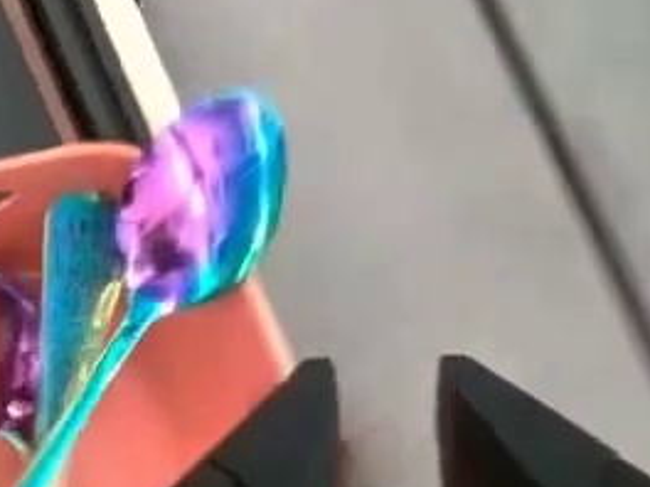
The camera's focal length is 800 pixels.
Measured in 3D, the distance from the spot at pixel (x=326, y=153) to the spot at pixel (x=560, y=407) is 0.68 m.
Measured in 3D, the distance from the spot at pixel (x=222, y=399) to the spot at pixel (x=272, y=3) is 1.29 m.
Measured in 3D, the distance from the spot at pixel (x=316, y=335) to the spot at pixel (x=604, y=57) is 1.14 m.
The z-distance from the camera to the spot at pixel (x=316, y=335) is 1.29 m.
